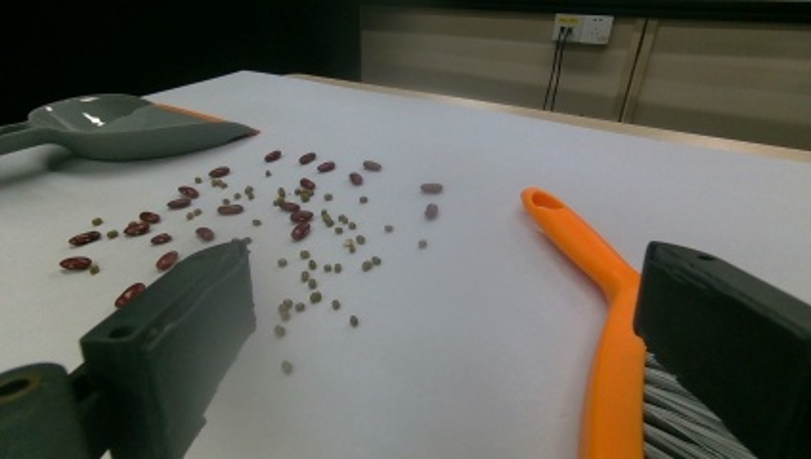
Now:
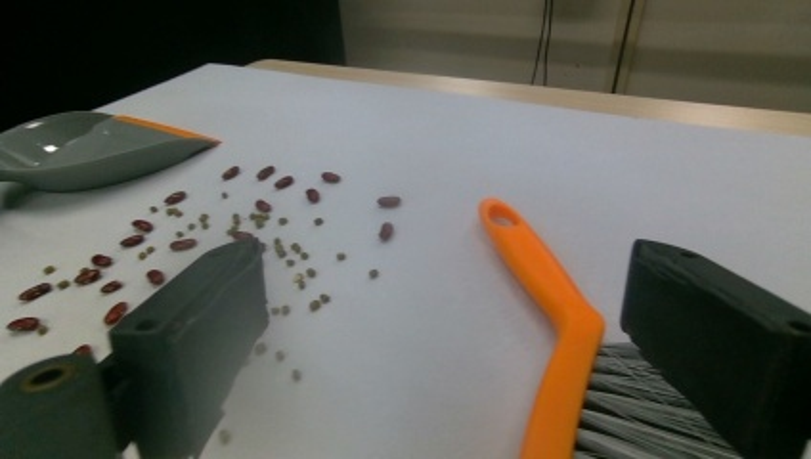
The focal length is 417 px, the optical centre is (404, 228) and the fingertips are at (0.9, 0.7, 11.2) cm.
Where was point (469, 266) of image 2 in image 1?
[515, 243]
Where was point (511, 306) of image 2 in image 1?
[559, 277]
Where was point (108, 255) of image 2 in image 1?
[156, 213]
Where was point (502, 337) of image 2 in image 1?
[553, 302]
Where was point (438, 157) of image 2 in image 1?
[475, 156]
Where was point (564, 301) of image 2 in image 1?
[613, 270]
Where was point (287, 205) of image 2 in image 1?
[332, 185]
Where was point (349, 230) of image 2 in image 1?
[394, 208]
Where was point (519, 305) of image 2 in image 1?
[566, 277]
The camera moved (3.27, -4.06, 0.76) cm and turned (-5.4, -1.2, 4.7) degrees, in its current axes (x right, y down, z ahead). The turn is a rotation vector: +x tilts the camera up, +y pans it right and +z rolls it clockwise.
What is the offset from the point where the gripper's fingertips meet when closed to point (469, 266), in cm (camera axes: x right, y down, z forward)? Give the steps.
Match in image 1: (515, 243)
Lens distortion: small
With the camera's turn undone = (515, 243) rotated by (5.4, 1.2, -4.7) degrees = (524, 194)
Disparity in y = 194 - 266 = -72 px
Pixels from centre = 194 - 228 = -34 px
Depth = (focal length × move down - pixels from centre × move ahead) / disparity = (417 × (-4.06) - (-34) × 0.76) / (-72) = (-1693.02 - (-25.84)) / (-72) = -1667.18 / (-72) = 23.2 cm
Right of the camera = (x - centre x) × depth / focal length = (469 - 404) × 23.2 / 417 = 3.6 cm
Down from the camera = (y - centre y) × depth / focal length = (266 - 228) × 23.2 / 417 = 2.1 cm
From the fingertips = (right, down, depth) - fingertips = (3.6, 2.1, 23.2) - (0.9, 0.7, 11.2) = (2.7, 1.4, 12.0) cm
Would closing now pinch that exact spot? no
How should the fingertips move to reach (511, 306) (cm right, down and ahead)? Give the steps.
Match in image 1: (559, 277)
Lens distortion: small
With the camera's turn undone = (559, 277) rotated by (5.4, 1.2, -4.7) degrees = (570, 225)
Disparity in y = 225 - 306 = -81 px
Pixels from centre = 225 - 228 = -3 px
Depth = (focal length × move down - pixels from centre × move ahead) / disparity = (417 × (-4.06) - (-3) × 0.76) / (-81) = (-1693.02 - (-2.28)) / (-81) = -1690.74 / (-81) = 20.9 cm
Right of the camera = (x - centre x) × depth / focal length = (511 - 404) × 20.9 / 417 = 5.4 cm
Down from the camera = (y - centre y) × depth / focal length = (306 - 228) × 20.9 / 417 = 3.9 cm
From the fingertips = (right, down, depth) - fingertips = (5.4, 3.9, 20.9) - (0.9, 0.7, 11.2) = (4.5, 3.2, 9.7) cm
Would closing now pinch that exact spot? no
